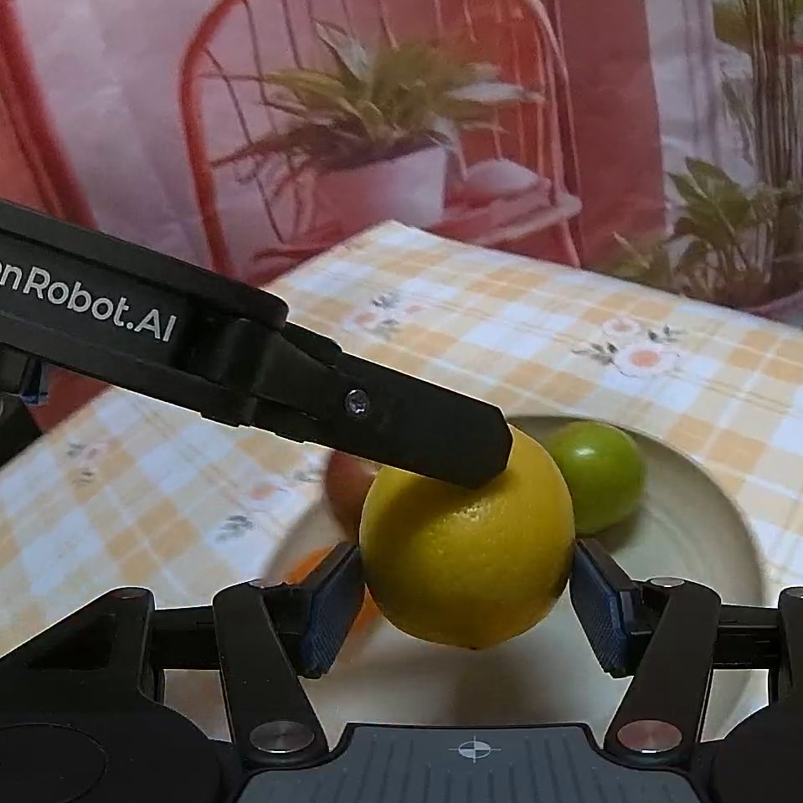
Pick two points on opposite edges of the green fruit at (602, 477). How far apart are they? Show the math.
Actual size ≈ 4.5 cm
Edges: (579, 420), (621, 523)
Size in pixels = √((621 − 579)² + (523 − 420)²) = 111 px
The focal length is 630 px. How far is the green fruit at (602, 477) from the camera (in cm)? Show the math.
Distance = focal length × actual size / size in pixels = 630 × 4.5 / 111 = 25.5 cm
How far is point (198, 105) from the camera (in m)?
0.54
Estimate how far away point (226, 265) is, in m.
0.65
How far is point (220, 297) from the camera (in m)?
0.08
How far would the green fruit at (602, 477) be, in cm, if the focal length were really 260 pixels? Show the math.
Distance = focal length × actual size / size in pixels = 260 × 4.5 / 111 = 10.5 cm
